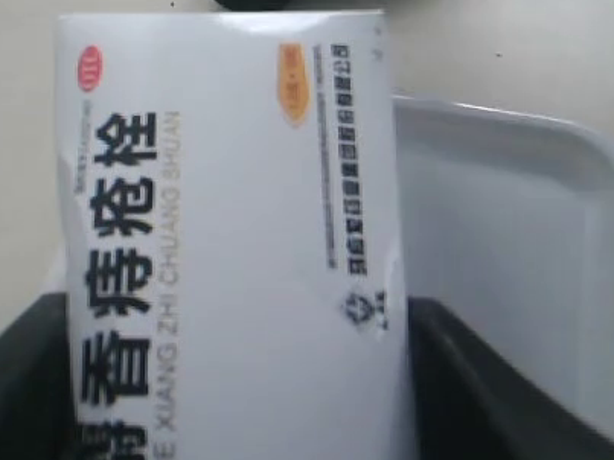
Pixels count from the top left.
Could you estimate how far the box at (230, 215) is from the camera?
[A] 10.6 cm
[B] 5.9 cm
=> A
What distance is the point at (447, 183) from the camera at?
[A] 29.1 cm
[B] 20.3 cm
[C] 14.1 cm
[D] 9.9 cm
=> A
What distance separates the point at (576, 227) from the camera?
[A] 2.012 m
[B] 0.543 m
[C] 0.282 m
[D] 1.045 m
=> C
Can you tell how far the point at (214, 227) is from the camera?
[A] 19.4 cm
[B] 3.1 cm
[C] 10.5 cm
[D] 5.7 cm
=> C
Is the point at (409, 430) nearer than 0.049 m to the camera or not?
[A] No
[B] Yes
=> A
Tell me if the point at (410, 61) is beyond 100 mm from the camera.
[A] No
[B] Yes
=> B
